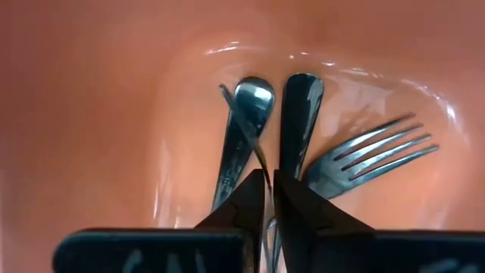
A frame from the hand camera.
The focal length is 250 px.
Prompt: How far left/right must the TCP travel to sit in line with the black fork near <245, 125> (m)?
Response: 0.011 m left to line up with the black fork near <245, 125>.

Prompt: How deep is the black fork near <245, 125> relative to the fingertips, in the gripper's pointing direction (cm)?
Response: Roughly 1.9 cm ahead of the tips.

